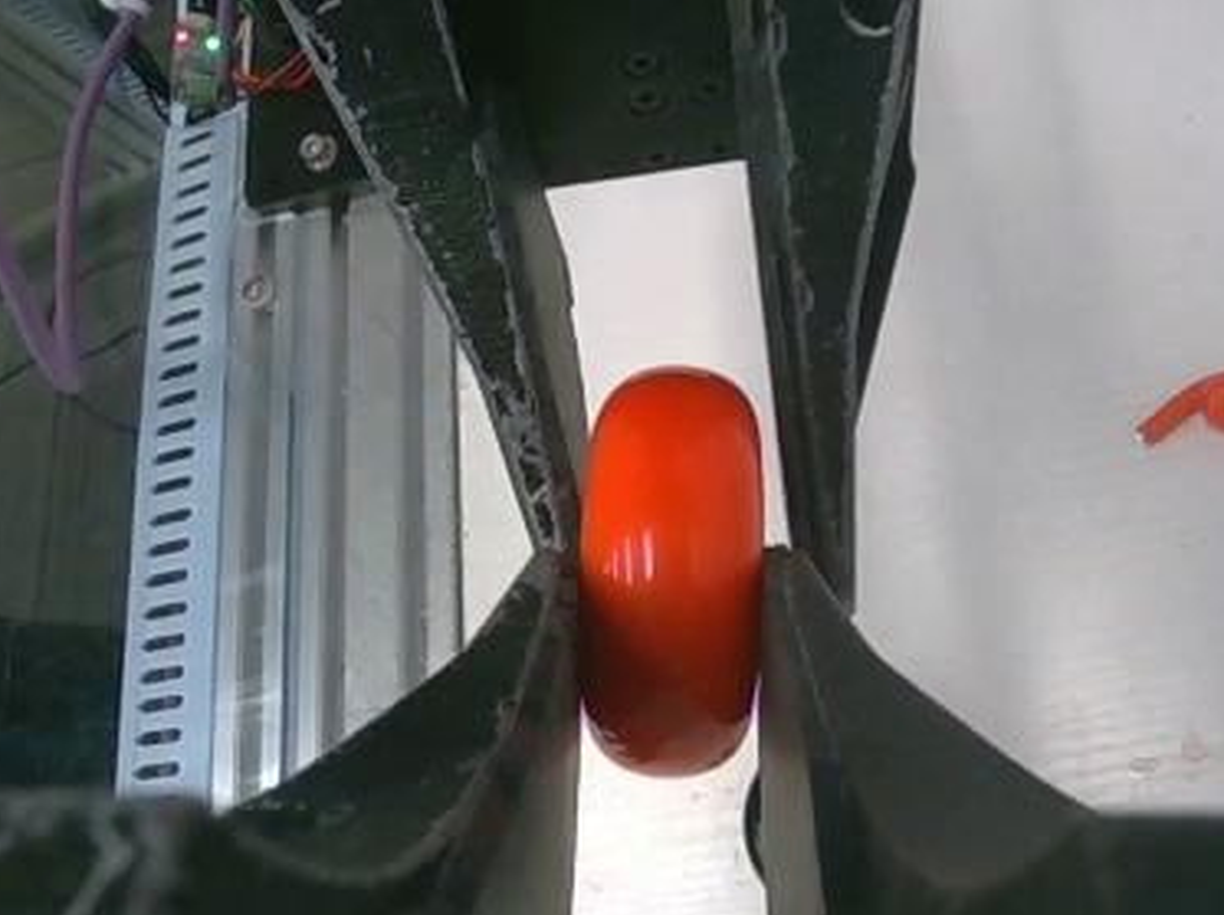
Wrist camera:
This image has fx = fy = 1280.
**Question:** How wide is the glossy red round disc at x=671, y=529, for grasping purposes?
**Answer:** about 1.9cm

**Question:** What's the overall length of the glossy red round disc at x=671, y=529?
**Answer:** about 4.5cm

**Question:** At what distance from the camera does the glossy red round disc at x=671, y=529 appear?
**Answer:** about 13.3cm

